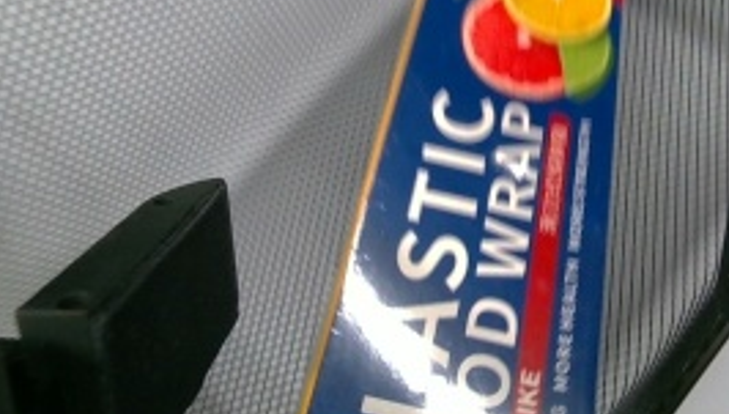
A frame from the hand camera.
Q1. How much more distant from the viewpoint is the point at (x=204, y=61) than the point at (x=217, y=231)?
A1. 18.4 centimetres

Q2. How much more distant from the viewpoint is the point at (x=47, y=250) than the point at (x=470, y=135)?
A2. 13.9 centimetres

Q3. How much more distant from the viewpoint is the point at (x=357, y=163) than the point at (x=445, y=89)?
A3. 11.1 centimetres

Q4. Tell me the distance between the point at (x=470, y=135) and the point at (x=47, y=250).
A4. 21.2 centimetres

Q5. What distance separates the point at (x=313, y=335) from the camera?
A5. 23.1 centimetres

